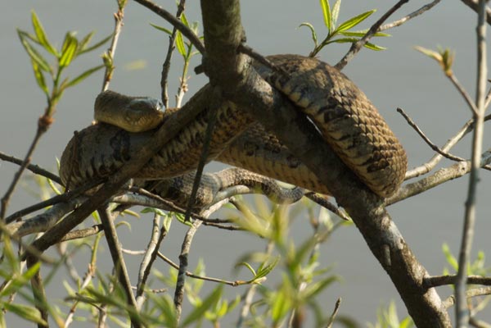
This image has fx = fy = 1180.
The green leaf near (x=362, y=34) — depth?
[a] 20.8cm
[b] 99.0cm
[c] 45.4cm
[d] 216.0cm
[b]

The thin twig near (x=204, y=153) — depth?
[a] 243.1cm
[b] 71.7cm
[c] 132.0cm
[b]

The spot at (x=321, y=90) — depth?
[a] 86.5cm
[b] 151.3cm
[a]

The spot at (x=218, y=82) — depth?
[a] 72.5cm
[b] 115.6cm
[a]

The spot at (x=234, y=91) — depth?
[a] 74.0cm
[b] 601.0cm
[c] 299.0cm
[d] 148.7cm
[a]

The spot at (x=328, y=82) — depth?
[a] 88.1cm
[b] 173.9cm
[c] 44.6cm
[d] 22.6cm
[a]

